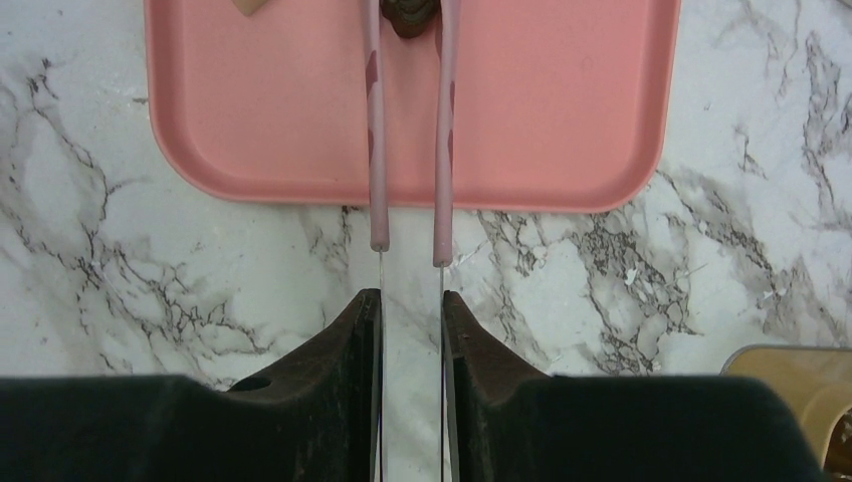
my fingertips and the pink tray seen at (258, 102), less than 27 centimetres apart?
yes
